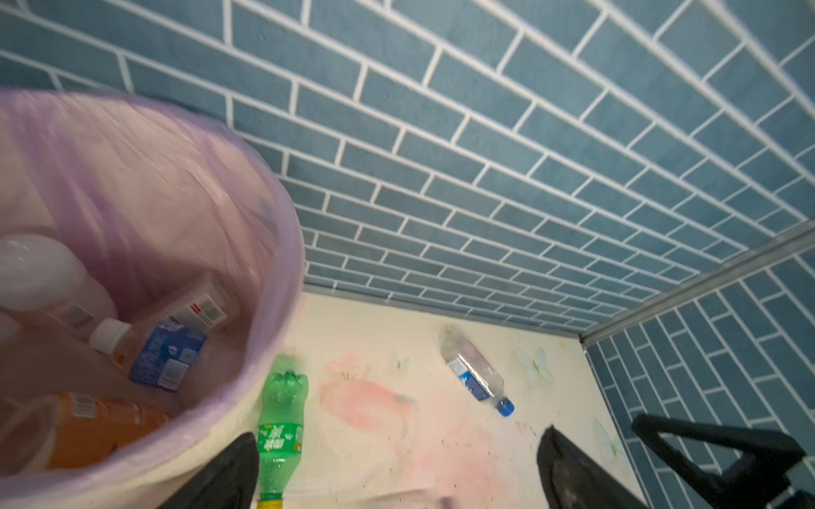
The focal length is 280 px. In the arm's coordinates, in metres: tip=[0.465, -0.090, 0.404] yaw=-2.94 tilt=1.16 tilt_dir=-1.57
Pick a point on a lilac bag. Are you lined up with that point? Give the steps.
Lilac bag: at (140, 183)
Going straight down, the gripper lands at: (269, 497)
Gap right in the picture ~ -0.199 m
Gap up in the picture ~ 0.229 m
Picture right, in the arm's axes = (cos(yaw), sin(yaw)) = (cos(-2.94), sin(-2.94)) = (-0.980, -0.200)
Picture up, in the arm's axes = (-sin(yaw), cos(yaw)) = (0.200, -0.980)
Move = gap right * picture right + gap up * picture up = -0.199 * (-0.980, -0.200) + 0.229 * (0.200, -0.980) = (0.241, -0.185) m
Goal = tip + move = (0.465, -0.090) + (0.241, -0.185) = (0.706, -0.275) m
Length of the move = sqrt(0.241**2 + (-0.185)**2) = 0.304 m
Lined up (within 0.02 m)? 0.304 >= 0.02, so no
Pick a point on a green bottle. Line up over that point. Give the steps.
Green bottle: at (284, 393)
Going straight down, the gripper lands at: (269, 497)
Gap right in the picture ~ -0.012 m, after correcting for the viewing angle (in raw pixels, the point is right of the landing spot)
Gap up in the picture ~ 0.110 m
Picture right, in the arm's axes = (cos(yaw), sin(yaw)) = (cos(-2.94), sin(-2.94)) = (-0.980, -0.200)
Picture up, in the arm's axes = (-sin(yaw), cos(yaw)) = (0.200, -0.980)
Move = gap right * picture right + gap up * picture up = -0.012 * (-0.980, -0.200) + 0.110 * (0.200, -0.980) = (0.034, -0.105) m
Goal = tip + move = (0.465, -0.090) + (0.034, -0.105) = (0.499, -0.195) m
Length of the move = sqrt(0.034**2 + (-0.105)**2) = 0.110 m
Lined up before the move (within 0.02 m)? 0.110 >= 0.02, so no
